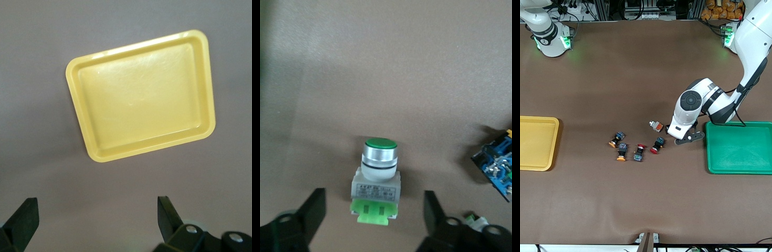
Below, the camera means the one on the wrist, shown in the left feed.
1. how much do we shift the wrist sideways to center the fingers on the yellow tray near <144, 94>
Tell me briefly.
From here, 9.7 cm to the right.
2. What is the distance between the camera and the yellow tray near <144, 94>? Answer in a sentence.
I'd say 51.0 cm.
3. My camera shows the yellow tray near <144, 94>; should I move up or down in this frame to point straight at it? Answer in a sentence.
The gripper should go up.
